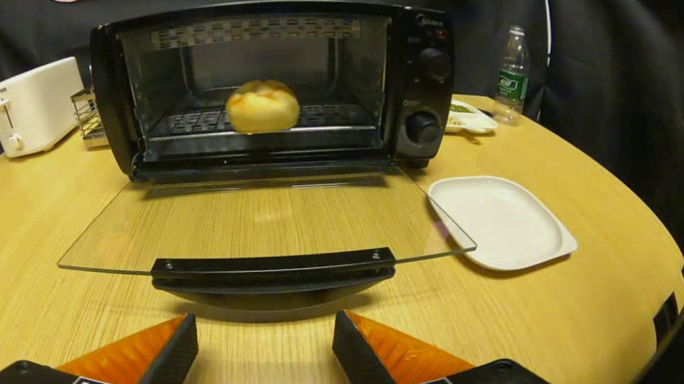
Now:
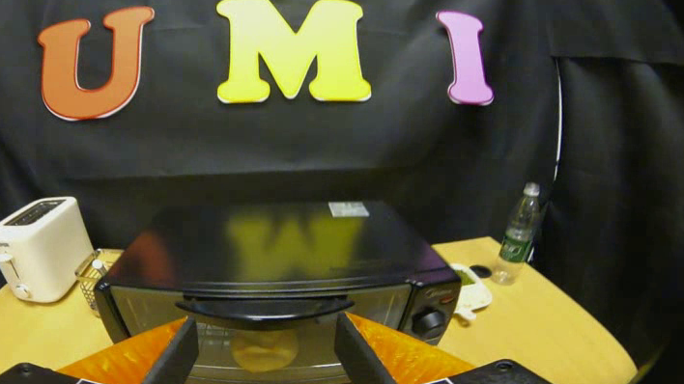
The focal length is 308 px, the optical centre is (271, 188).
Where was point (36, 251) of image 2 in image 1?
[33, 93]
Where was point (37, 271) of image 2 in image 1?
[32, 116]
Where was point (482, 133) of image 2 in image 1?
[471, 11]
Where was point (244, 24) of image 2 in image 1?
out of view
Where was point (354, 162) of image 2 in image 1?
hidden
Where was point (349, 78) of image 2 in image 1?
out of view
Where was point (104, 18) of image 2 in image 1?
out of view
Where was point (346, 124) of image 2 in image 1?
out of view
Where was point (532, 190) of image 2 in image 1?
[517, 31]
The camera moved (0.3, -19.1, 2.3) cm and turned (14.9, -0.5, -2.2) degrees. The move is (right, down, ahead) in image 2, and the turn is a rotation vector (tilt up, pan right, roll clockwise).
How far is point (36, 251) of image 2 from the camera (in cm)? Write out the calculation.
Same point in image 1: (33, 93)
Lens distortion: too large to triangulate
Estimated depth ≈ 35.6 cm
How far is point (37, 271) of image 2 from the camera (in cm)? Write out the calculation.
Same point in image 1: (32, 116)
Lens distortion: too large to triangulate
Estimated depth ≈ 35.8 cm
